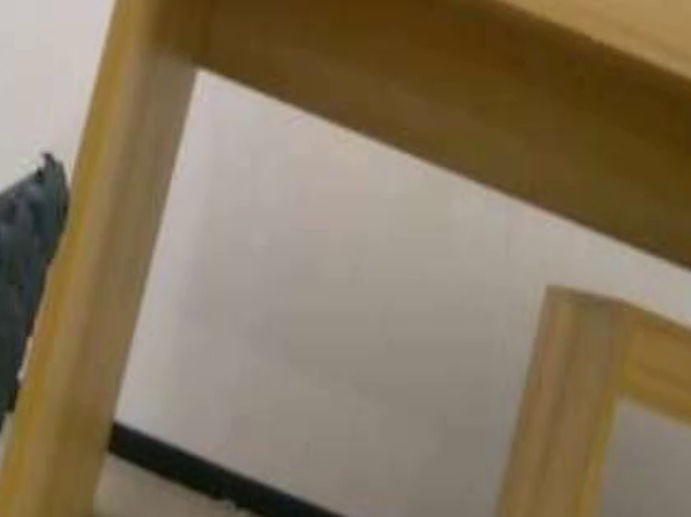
Q1. Does the surface at (501, 66) lie farther from the camera than the surface at (234, 494)? Answer yes or no.
A1. No

Q2. How far would I have to move to get from the surface at (295, 58) to the surface at (513, 452) in a straight line?
A2. Approx. 2 feet

Q3. What's the depth to the surface at (516, 496)?
A3. Approx. 4 feet

Q4. For this image, determine the depth of the surface at (295, 58).
A4. Approx. 4 feet

